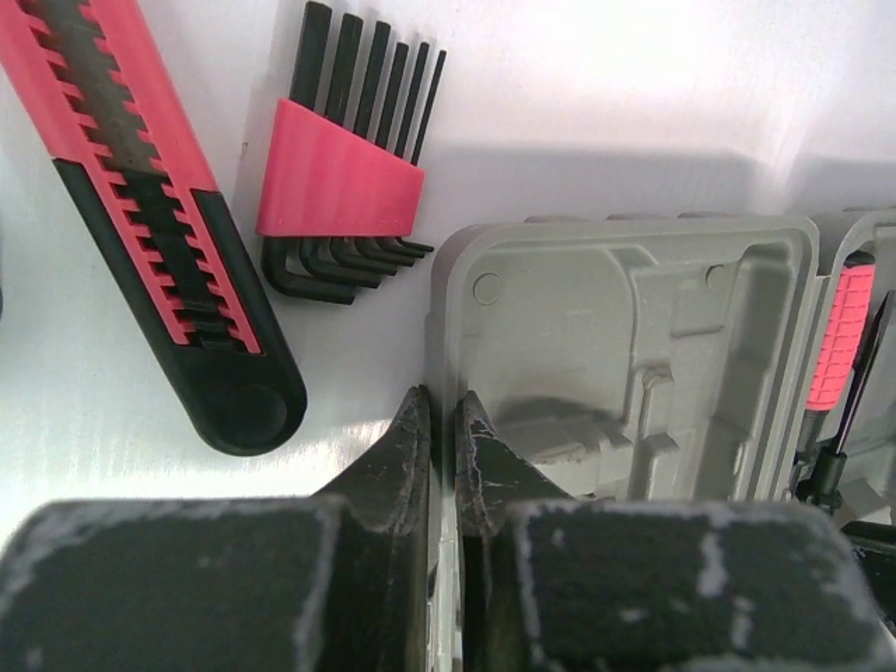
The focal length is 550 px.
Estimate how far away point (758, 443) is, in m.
0.186
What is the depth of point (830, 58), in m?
0.175
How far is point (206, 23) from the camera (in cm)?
10.6
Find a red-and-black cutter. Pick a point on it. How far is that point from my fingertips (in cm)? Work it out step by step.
Where the fingertips would meet: pixel (443, 405), depth: about 14.9 cm
Red-and-black cutter: pixel (81, 62), depth: about 9.2 cm
Ahead = object depth - fingertip depth = 9.2 - 14.9 = -5.7 cm
Right of the fingertips: about -6.1 cm
Down from the fingertips: about -6.6 cm
Straight-line distance = sqrt(ahead^2 + right^2 + down^2) = sqrt((-5.7)^2 + (-6.1)^2 + (-6.6)^2) = 10.6 cm
